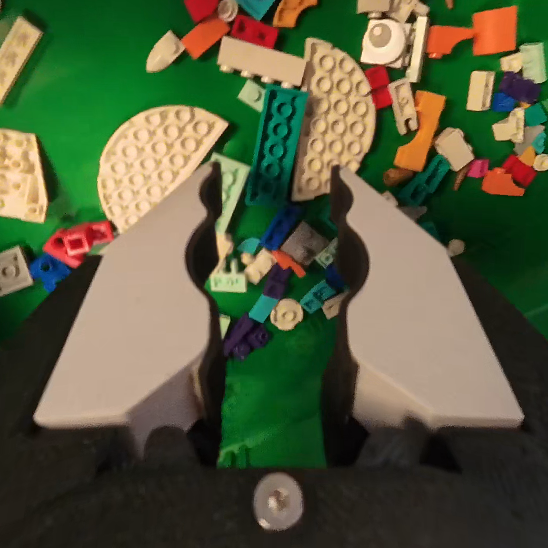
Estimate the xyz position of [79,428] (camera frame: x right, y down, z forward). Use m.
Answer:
(-0.028, 0.022, 0.066)

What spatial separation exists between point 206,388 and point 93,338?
0.022 m

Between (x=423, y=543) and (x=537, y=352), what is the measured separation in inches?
1.60

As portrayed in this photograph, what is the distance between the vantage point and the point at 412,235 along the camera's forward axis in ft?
0.328

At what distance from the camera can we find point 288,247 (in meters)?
0.188

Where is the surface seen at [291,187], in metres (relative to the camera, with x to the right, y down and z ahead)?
(0.008, -0.038, 0.177)

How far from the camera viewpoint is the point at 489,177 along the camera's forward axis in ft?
0.607

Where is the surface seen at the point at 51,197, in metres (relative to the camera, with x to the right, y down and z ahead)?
(-0.089, -0.032, 0.168)

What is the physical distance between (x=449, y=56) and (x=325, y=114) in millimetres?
57

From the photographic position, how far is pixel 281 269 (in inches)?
7.53

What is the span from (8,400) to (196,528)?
0.037 m

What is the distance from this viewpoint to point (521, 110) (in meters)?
0.172

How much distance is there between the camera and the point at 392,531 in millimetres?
52

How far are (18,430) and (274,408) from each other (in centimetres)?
13.3

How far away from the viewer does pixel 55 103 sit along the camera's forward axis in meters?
0.152

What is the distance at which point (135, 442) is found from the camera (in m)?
0.069

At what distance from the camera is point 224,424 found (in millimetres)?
193
